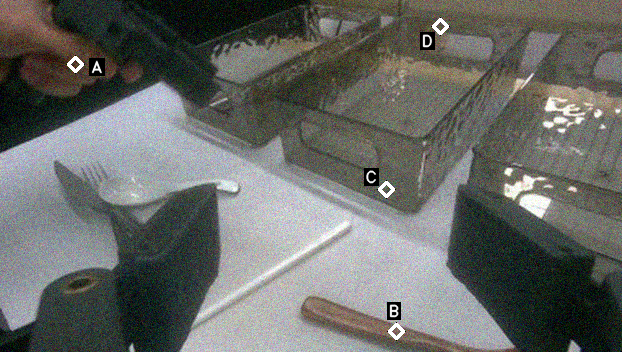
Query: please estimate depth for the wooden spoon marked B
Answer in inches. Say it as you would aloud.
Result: Eight inches
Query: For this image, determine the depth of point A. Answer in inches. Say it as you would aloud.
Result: Nine inches
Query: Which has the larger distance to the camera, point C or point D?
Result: Point D
